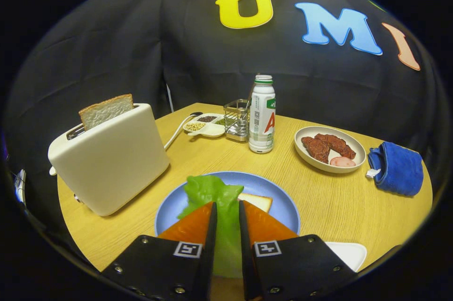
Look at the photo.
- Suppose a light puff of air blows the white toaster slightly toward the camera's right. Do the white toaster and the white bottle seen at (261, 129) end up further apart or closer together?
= closer together
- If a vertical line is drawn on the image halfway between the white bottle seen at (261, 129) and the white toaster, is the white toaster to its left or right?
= left
